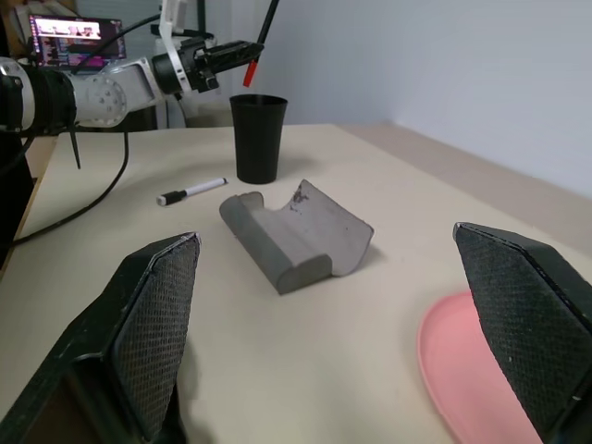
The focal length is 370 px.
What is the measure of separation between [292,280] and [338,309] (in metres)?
0.05

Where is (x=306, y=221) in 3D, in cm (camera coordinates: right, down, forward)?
(1.6, 0.0, 44.0)

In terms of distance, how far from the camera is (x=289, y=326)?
0.29 metres

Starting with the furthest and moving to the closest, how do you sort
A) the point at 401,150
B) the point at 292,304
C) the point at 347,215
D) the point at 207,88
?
the point at 401,150 > the point at 207,88 > the point at 347,215 > the point at 292,304

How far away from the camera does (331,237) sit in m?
0.41

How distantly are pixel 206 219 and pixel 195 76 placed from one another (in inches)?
7.19

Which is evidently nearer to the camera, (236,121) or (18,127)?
(18,127)

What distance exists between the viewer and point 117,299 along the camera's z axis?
6.5 cm

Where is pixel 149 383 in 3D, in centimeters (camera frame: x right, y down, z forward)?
(-2.7, 3.0, 6.7)

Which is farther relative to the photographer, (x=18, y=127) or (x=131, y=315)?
(x=18, y=127)

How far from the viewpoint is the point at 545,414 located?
0.220 ft

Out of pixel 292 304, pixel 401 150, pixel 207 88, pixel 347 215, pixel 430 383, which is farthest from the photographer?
pixel 401 150

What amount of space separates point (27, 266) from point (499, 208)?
57.6 cm

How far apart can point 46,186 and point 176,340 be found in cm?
50.1

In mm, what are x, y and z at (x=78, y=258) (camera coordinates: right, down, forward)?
(-207, 36, 351)

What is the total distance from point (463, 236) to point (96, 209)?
437 mm

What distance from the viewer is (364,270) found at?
0.36m

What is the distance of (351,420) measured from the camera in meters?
0.23

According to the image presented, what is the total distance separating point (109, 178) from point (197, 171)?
0.401 feet

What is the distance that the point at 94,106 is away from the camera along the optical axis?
40.6 centimetres

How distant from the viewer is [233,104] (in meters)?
0.48

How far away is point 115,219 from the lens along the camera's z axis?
415 millimetres

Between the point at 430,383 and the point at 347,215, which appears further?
the point at 347,215
